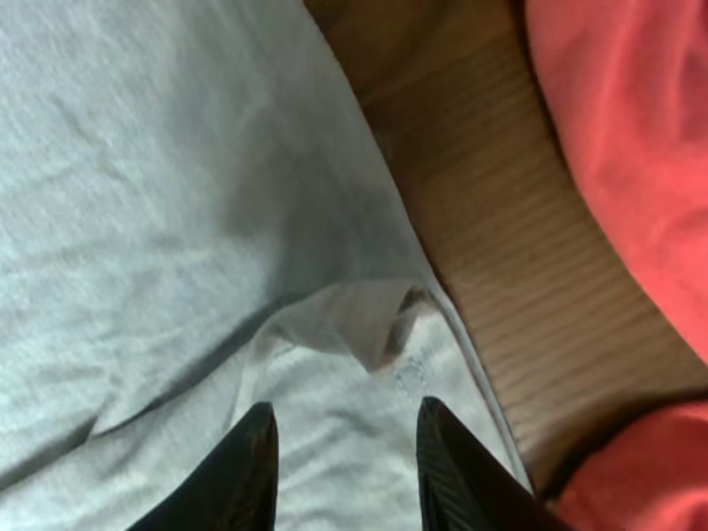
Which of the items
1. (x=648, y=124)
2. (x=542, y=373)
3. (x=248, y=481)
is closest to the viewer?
(x=248, y=481)

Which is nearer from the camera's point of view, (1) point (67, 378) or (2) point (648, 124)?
(2) point (648, 124)

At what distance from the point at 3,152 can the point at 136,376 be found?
0.077 m

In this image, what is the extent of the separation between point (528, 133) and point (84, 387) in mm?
153

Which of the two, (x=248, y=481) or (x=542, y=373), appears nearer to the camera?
(x=248, y=481)

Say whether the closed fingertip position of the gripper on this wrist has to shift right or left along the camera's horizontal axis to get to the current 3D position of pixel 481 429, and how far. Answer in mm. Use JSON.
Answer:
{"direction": "right", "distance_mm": 40}

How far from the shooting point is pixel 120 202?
0.137m

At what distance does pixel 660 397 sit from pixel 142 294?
0.510 feet

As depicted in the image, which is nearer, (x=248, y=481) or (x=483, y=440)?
(x=248, y=481)

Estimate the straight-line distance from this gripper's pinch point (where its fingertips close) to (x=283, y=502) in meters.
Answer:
0.074

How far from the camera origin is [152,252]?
139mm

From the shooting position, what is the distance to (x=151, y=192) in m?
0.135

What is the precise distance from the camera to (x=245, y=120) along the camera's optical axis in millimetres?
131

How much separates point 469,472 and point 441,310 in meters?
0.073

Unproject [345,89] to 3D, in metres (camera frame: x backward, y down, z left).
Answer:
(-0.127, -0.047, 0.002)

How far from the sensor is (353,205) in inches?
5.25

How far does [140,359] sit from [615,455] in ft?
0.466

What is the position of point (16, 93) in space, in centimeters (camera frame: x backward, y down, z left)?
(-13.2, -4.9, 9.5)

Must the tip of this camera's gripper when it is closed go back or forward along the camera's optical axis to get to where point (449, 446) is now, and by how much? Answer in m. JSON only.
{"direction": "back", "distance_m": 0.022}

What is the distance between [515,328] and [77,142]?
13.6 centimetres

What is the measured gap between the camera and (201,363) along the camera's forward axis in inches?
5.71

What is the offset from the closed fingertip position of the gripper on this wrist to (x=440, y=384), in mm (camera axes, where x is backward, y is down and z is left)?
(-47, 1, -28)

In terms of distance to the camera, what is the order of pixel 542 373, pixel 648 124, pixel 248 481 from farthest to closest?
pixel 542 373 > pixel 648 124 > pixel 248 481

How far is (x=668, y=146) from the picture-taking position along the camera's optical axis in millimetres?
119

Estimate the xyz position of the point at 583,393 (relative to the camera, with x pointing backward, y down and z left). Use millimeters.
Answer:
(-141, 37, -67)

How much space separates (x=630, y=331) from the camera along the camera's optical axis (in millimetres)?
137

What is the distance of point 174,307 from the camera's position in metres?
0.142
